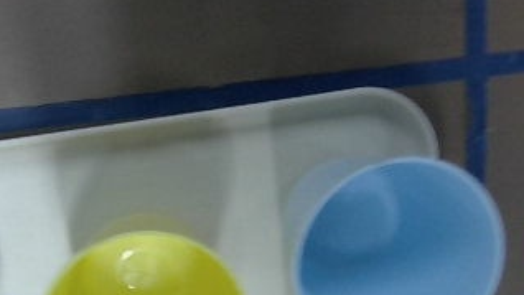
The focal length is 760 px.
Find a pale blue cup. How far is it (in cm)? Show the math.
Location: (397, 238)
Edge pixels: (294, 268), (503, 252)
Apparent size = √((503 − 294)² + (268 − 252)²) = 210 px
True size ≈ 8.6 cm
Depth = focal length × true size / apparent size = 760 × 8.6 / 210 = 31.1 cm
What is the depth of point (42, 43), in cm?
31.8
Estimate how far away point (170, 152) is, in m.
0.332
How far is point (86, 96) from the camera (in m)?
0.325
